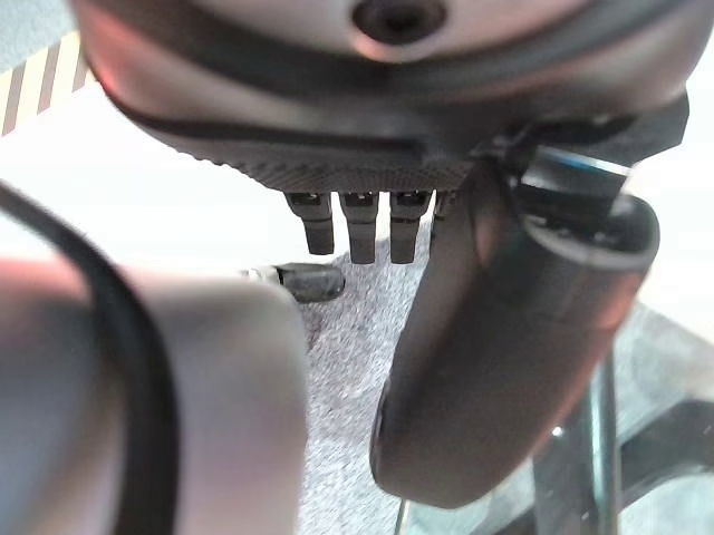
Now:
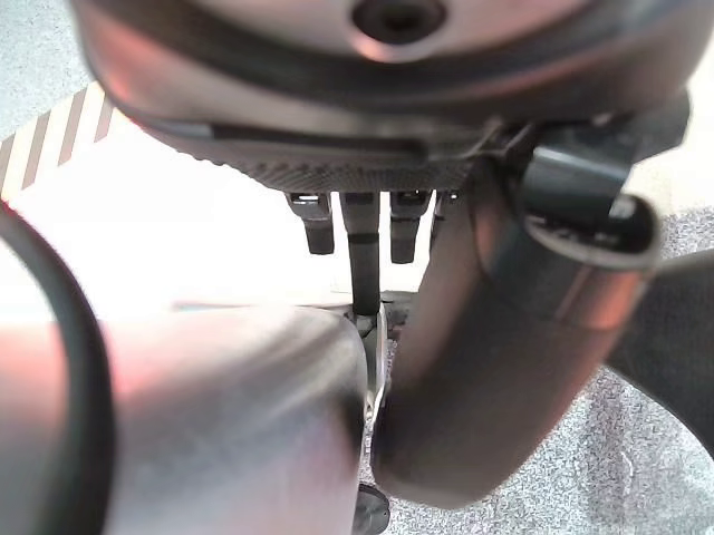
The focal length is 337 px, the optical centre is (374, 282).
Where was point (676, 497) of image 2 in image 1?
hidden
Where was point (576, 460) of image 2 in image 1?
hidden
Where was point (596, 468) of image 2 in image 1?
hidden
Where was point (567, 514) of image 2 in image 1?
hidden
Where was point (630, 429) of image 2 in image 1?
hidden
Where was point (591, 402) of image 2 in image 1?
hidden
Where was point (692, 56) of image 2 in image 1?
on the gripper
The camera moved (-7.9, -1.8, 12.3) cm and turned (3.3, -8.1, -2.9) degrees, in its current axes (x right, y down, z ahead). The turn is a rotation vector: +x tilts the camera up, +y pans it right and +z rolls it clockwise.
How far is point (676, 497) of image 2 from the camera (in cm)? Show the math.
Match in image 1: hidden, so can't triangulate
Estimated depth ≈ 50.7 cm
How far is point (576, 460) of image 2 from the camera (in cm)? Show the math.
Match in image 1: hidden, so can't triangulate
Estimated depth ≈ 49.5 cm
